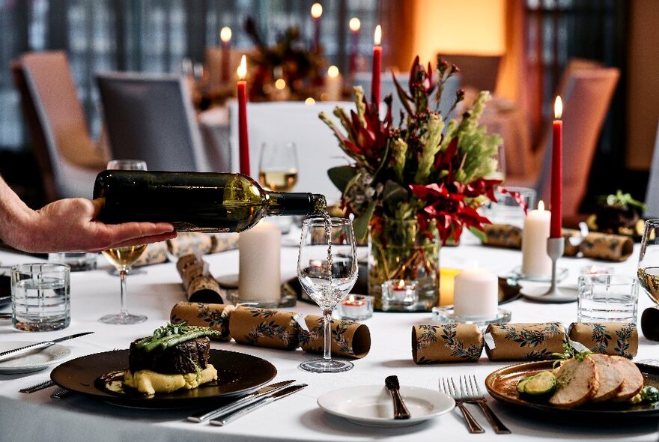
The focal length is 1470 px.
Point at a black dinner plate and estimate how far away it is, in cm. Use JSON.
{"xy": [115, 360], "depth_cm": 184.3}
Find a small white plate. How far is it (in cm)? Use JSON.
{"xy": [382, 404], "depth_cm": 171.7}
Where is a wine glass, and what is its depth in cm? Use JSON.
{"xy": [124, 255], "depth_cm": 218.7}
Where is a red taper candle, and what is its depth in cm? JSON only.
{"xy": [556, 169], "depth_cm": 225.5}
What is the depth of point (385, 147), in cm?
222.1
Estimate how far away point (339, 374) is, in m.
1.86
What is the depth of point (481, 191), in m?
2.21
